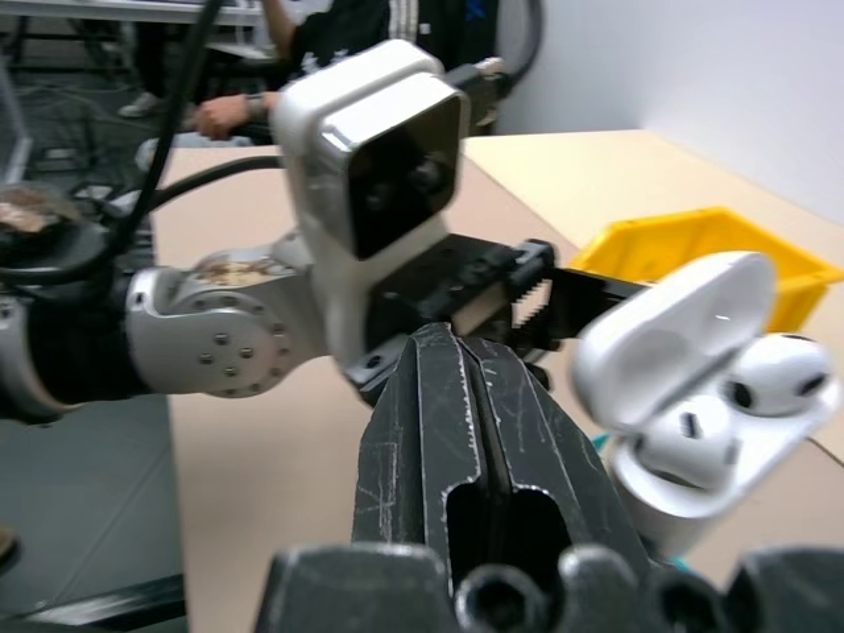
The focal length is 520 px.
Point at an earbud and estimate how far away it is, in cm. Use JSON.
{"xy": [774, 376], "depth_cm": 11.4}
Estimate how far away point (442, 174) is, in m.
0.150
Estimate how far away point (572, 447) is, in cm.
6.5
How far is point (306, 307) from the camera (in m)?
0.223
